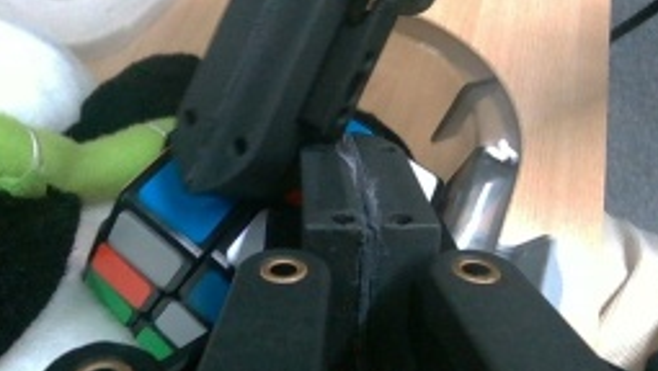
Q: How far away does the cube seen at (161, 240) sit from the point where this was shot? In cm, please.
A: 10.7cm.
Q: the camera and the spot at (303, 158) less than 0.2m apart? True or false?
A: True.
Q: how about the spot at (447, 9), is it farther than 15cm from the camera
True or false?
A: True.
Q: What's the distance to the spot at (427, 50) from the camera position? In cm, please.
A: 15.1cm.
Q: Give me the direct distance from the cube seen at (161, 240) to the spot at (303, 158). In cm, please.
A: 3.2cm.
